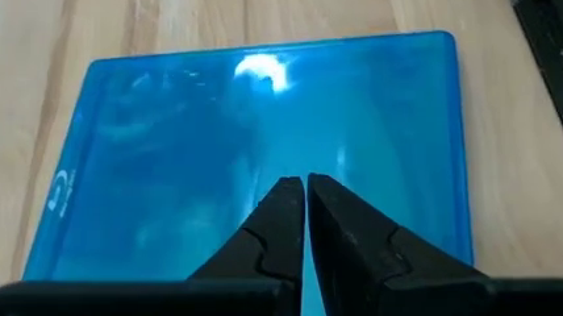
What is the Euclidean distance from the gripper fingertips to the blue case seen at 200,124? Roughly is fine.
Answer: ~8 cm
